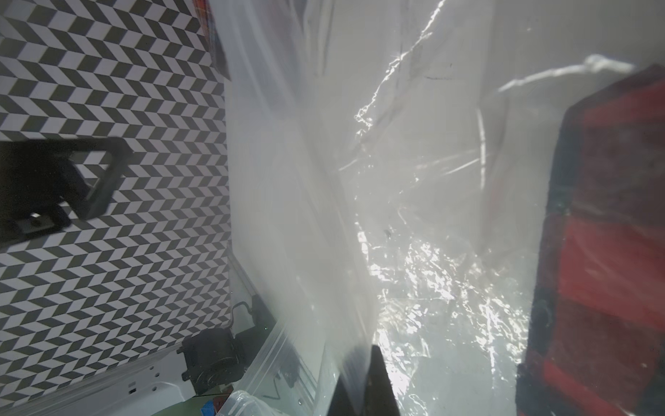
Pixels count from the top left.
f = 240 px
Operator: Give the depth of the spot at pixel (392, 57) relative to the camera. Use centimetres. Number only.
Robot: 17.7
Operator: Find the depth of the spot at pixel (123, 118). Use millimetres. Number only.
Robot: 461
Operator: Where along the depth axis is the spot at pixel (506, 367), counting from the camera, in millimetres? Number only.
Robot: 148
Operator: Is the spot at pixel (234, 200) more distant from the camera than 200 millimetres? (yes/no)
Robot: Yes.
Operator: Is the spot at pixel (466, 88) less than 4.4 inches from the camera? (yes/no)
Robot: No.
